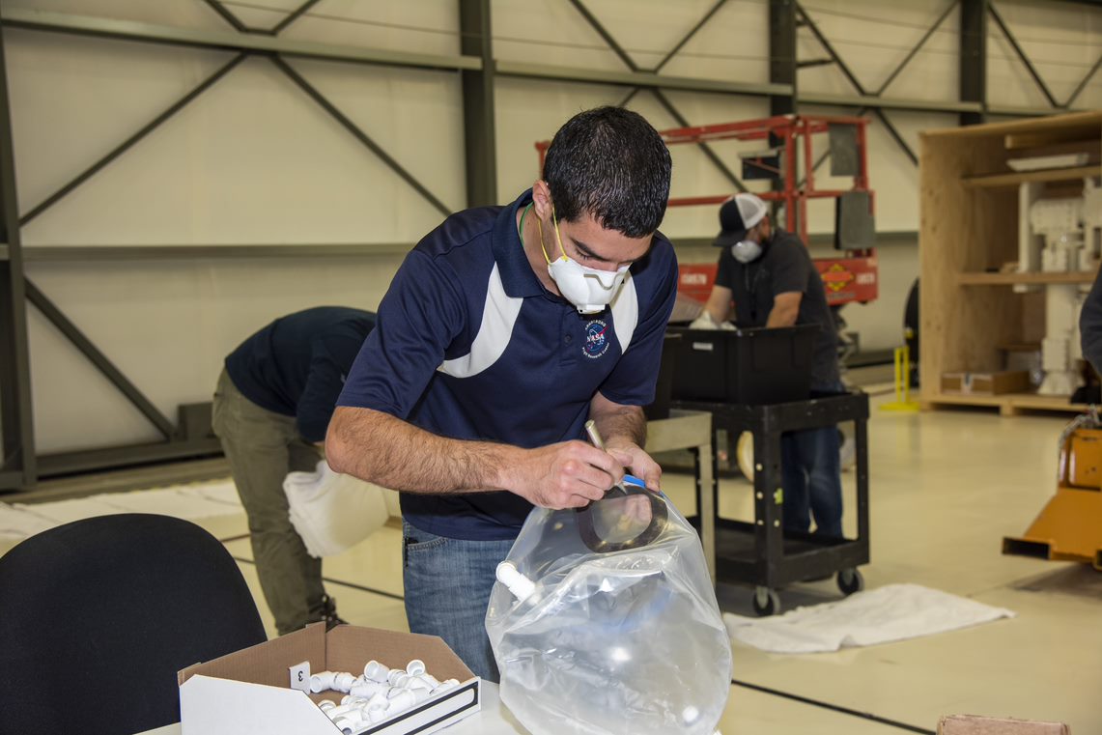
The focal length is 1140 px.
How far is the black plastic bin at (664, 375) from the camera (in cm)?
401.6
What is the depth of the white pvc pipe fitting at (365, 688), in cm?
164.5
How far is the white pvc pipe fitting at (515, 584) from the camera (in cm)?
154.1
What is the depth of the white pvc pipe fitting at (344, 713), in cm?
151.9
